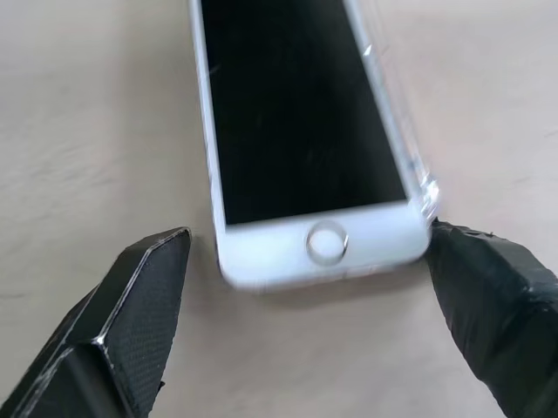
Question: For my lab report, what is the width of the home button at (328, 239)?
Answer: 1 cm.

